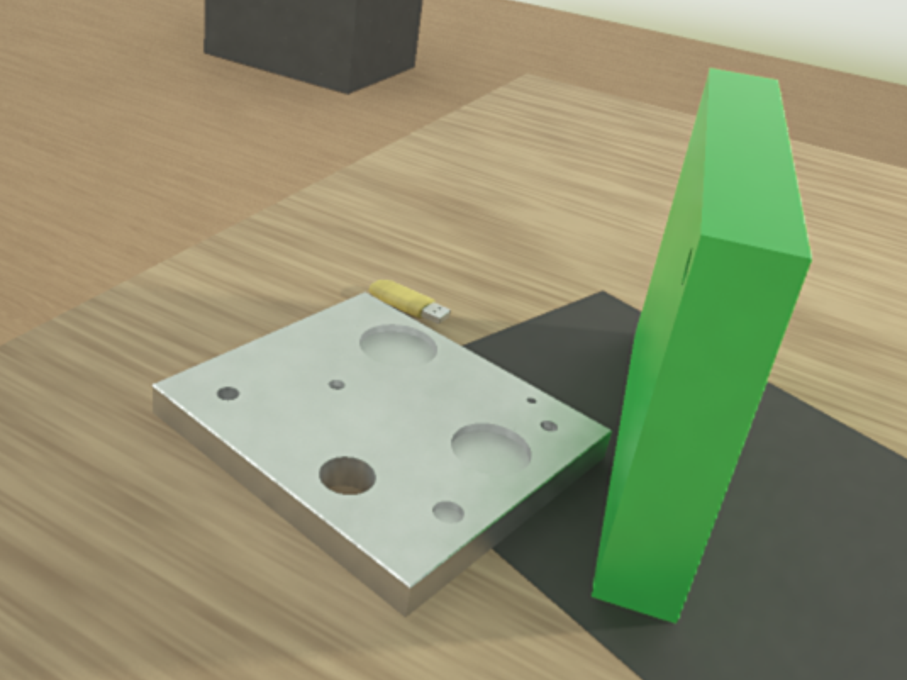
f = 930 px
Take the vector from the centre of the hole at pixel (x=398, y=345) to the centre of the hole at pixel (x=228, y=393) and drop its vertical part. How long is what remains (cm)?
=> Approximately 9.5cm.
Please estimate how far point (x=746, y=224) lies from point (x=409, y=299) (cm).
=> Approximately 25.7cm.
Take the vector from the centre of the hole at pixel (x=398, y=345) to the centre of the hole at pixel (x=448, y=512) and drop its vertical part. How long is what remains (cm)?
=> Approximately 12.0cm.
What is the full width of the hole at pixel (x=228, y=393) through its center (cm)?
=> Approximately 1.1cm.
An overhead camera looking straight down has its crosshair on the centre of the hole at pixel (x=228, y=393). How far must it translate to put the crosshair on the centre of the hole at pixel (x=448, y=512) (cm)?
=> Approximately 11.7cm.
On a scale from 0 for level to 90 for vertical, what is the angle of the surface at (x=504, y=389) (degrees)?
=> Approximately 0 degrees.
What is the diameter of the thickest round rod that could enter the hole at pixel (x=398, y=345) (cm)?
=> Approximately 4.0cm.
